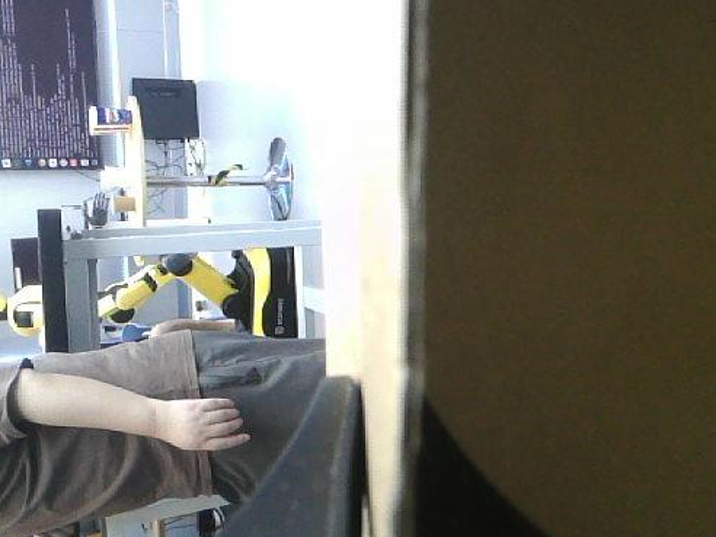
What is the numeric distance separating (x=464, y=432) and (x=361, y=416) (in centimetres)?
2.4

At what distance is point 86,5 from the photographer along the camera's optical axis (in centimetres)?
464.2

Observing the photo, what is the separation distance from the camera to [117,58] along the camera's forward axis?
473.3 cm

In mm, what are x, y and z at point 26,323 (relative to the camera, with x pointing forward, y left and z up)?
(3793, 1717, -285)

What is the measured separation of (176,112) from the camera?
4.771 m

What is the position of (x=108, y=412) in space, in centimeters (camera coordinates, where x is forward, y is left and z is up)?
(115.2, 39.2, -22.6)

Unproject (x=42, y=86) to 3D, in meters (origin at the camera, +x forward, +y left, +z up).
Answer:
(4.606, 2.010, 1.166)

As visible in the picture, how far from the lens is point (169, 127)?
476.5cm

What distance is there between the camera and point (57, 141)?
4.673 meters

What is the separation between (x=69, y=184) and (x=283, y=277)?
1946mm

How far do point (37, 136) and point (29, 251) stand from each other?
31.54 inches

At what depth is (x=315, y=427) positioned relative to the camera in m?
0.098

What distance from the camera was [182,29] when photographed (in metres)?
4.852

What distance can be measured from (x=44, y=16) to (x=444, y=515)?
5171mm

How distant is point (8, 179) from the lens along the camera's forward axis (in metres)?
4.552

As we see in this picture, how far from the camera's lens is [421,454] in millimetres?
80
